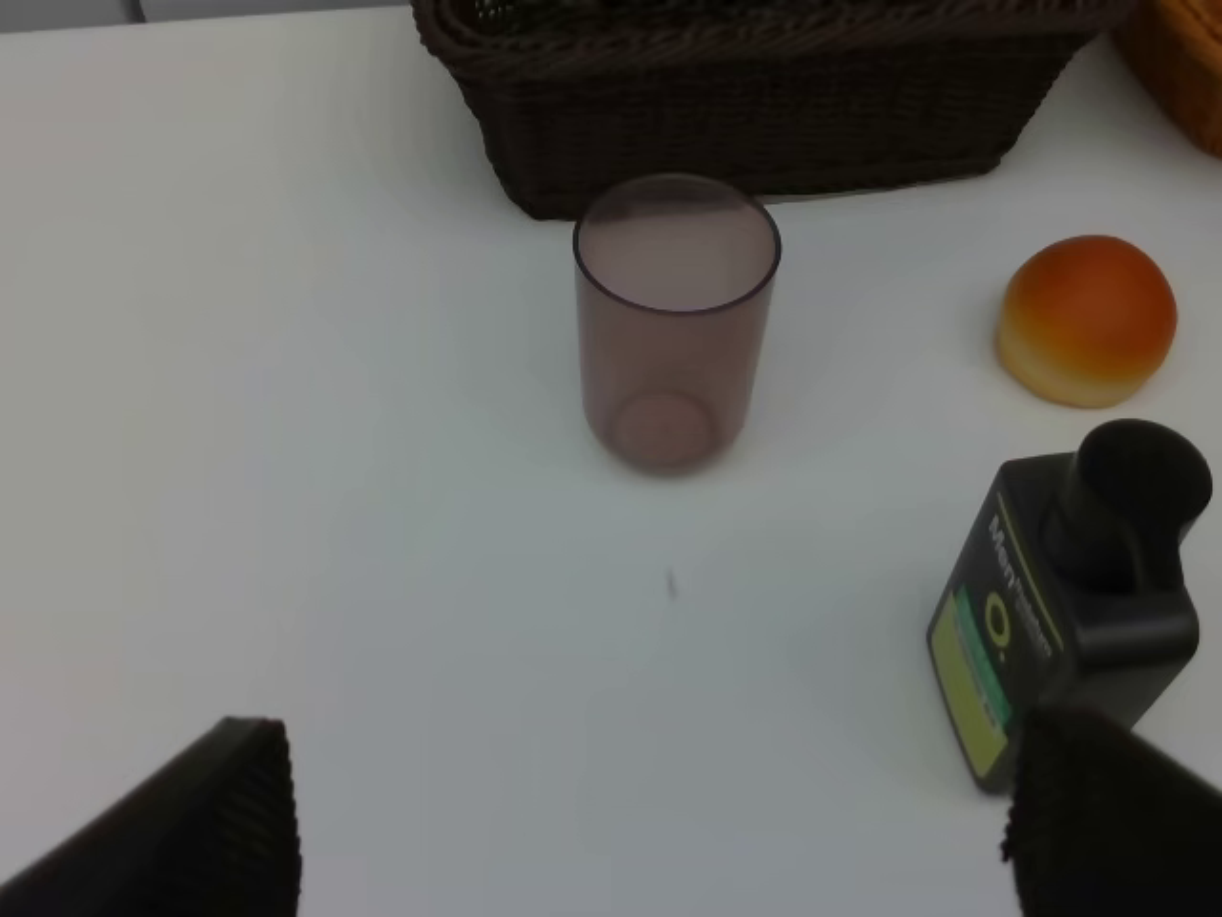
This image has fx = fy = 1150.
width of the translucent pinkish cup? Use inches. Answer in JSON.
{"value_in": 2.4}

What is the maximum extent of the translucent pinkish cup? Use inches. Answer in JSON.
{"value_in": 4.2}

